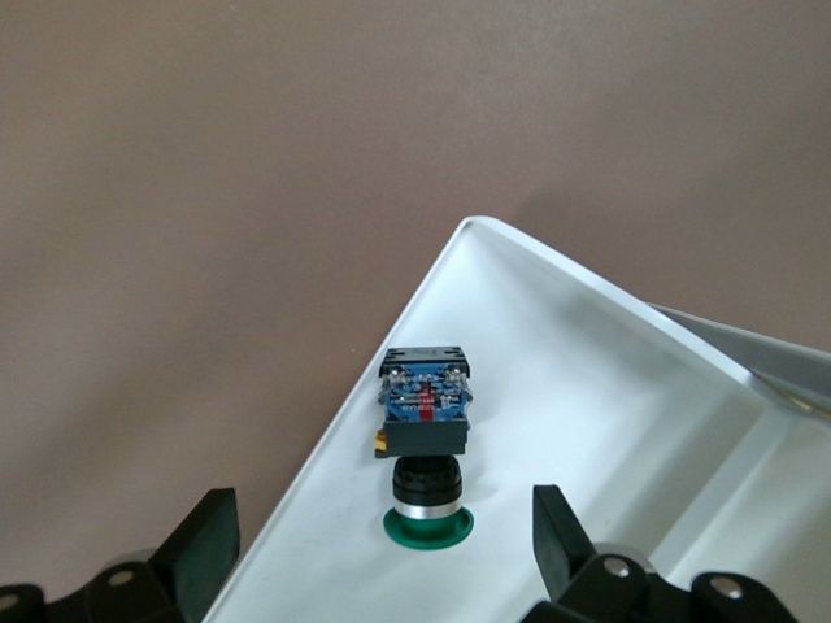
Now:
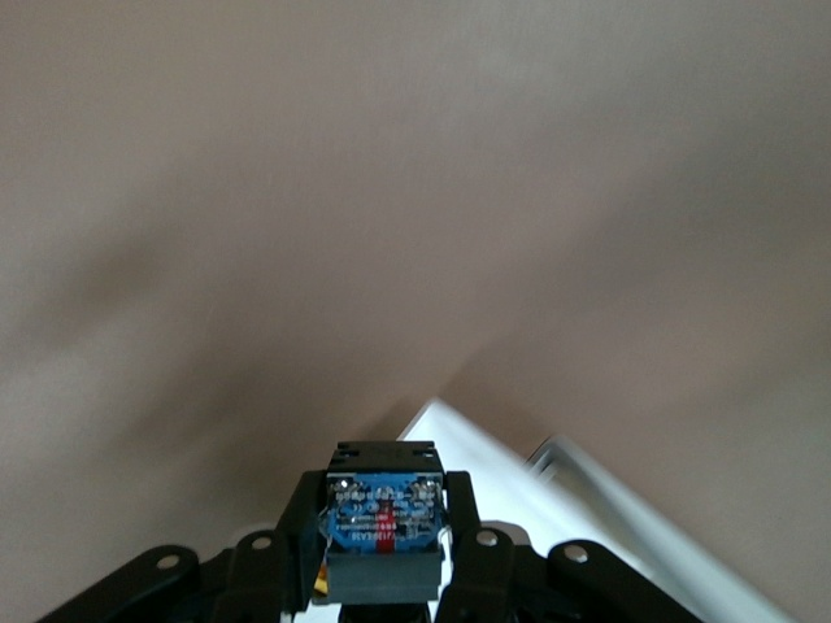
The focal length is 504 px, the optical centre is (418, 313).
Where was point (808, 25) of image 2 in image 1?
out of view
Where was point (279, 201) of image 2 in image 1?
[252, 43]
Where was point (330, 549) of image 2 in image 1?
on the gripper
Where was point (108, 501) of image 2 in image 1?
[101, 417]
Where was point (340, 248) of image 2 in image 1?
[327, 92]
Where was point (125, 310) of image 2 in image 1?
[96, 192]
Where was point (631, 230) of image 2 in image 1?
[689, 29]
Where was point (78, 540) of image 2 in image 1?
[75, 463]
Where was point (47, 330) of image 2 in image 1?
[17, 222]
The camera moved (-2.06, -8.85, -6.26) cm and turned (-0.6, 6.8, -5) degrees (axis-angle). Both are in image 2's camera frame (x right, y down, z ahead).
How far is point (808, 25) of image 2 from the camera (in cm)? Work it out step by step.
Same point in image 1: out of view, so can't triangulate
Depth by eye ≈ 33.6 cm
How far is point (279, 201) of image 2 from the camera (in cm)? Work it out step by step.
Same point in image 1: (252, 43)
Lens distortion: small
Without the rotation = (252, 43) rotated by (0.6, -6.8, 5) degrees = (208, 7)
Parallax in y = 7 - 201 = -194 px
Pixels from centre = 7 - 313 = -306 px
Depth = (focal length * move down - pixels from centre * move ahead) / parallax = (504 * (-8.85) - (-306) * (-6.26)) / (-194) = (-4460.4 - 1915.56) / (-194) = -6375.96 / (-194) = 32.9 cm
